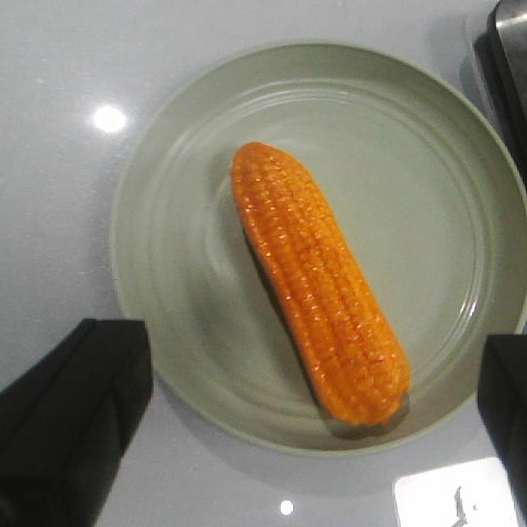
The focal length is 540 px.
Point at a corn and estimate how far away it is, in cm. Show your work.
Position in the image: (354, 357)
Endpoints: (245, 145), (383, 421)
Span in pixels = sqrt((383 - 245)^2 + (421 - 145)^2) = 309 px
Actual span: about 13.4 cm
Distance from the camera = focal length * actual span / span in pixels = 540 * 13.4 / 309 = 23.4 cm
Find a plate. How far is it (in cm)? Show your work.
Position in the image: (419, 181)
Endpoints: (199, 412), (440, 82)
Span in pixels = sqrt((440 - 199)^2 + (412 - 82)^2) = 409 px
Actual span: about 19.6 cm
Distance from the camera = focal length * actual span / span in pixels = 540 * 19.6 / 409 = 25.9 cm
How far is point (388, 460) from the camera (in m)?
0.255
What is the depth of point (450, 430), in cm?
26.3
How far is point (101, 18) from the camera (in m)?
0.288
